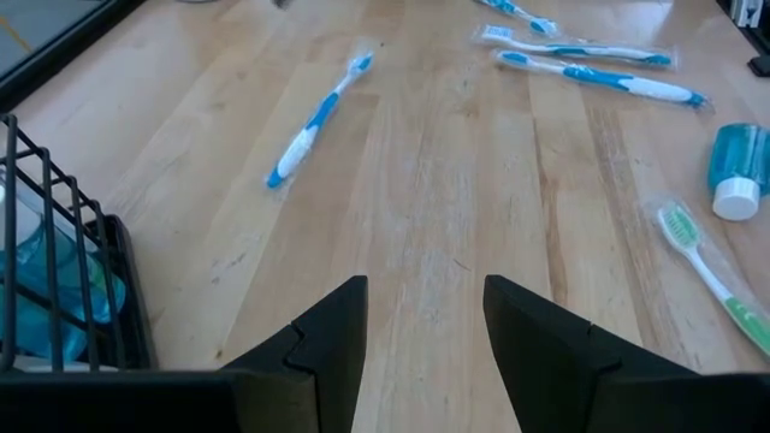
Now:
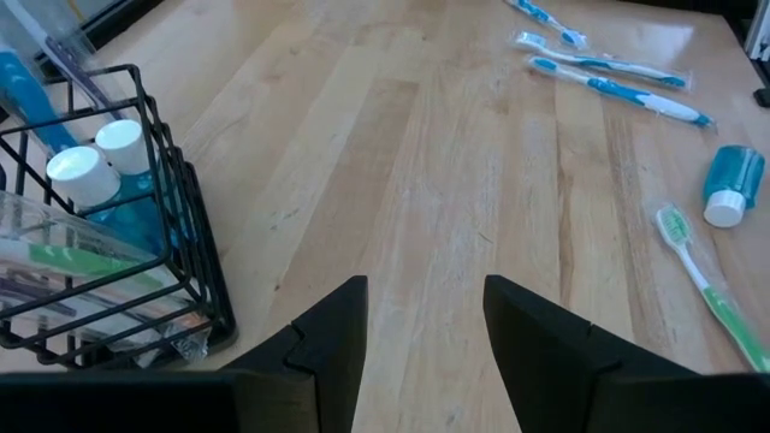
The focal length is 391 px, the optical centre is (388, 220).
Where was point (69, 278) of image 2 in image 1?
out of view
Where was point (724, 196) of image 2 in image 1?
[734, 185]
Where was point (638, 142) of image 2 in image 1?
[626, 132]
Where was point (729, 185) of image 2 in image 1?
[737, 171]
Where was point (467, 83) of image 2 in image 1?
[431, 88]
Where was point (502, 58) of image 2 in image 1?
[467, 56]
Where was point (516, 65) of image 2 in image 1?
[484, 62]
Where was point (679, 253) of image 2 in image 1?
[690, 258]
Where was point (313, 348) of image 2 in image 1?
on the gripper
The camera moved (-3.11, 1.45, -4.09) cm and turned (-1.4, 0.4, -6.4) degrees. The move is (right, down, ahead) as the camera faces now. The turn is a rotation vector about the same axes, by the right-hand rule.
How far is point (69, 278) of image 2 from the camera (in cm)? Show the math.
Same point in image 1: out of view, so can't triangulate
Estimated depth ≈ 14.9 cm
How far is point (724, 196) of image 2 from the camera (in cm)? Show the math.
Same point in image 1: (734, 185)
Lens distortion: small
With the camera's turn undone = (734, 185) rotated by (1.4, -0.4, 6.4) degrees = (732, 214)
Disparity in y = 214 − 196 = 18 px
Pixels from centre = 214 − 220 = -6 px
Depth = (focal length × move down − pixels from centre × move ahead) ÷ disparity = (391 × 1.45 − (-6) × (-4.09)) ÷ 18 = (566.95 − 24.54) ÷ 18 = 542.41 ÷ 18 = 30.1 cm
